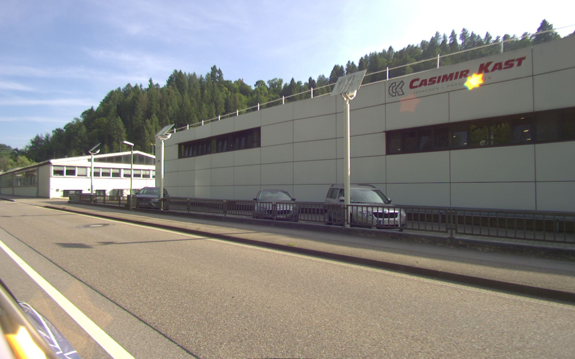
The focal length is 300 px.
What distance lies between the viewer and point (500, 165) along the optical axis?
1241 cm

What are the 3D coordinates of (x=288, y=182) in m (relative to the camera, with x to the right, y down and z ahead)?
(0.37, 0.24, 19.51)

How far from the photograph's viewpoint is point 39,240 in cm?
833

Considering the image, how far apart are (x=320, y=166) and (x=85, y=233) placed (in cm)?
1244

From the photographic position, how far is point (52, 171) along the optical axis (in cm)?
3533

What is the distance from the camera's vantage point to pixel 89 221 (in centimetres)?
1319

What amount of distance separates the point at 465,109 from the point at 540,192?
431 centimetres

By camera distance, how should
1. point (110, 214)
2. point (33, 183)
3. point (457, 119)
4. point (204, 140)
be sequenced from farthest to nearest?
point (33, 183), point (204, 140), point (110, 214), point (457, 119)

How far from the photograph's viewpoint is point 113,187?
40.3 meters

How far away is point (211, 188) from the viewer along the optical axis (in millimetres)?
25023

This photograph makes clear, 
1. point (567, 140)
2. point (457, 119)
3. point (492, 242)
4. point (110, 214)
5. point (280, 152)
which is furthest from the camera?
point (280, 152)

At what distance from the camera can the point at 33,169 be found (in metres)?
41.8

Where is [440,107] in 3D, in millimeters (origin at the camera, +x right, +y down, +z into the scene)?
(7375, -3218, 13963)

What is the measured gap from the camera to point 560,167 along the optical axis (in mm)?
11162

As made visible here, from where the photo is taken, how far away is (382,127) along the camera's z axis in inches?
622

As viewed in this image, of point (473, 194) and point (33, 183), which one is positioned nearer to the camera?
point (473, 194)

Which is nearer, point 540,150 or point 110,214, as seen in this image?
point 540,150

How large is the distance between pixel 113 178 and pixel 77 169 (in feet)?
29.7

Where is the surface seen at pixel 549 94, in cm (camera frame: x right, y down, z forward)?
(1021, -313, 1143)

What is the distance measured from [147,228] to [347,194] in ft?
22.7

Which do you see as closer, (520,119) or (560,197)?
(560,197)

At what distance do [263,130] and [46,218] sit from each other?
13195 millimetres

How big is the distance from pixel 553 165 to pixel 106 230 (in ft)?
53.7
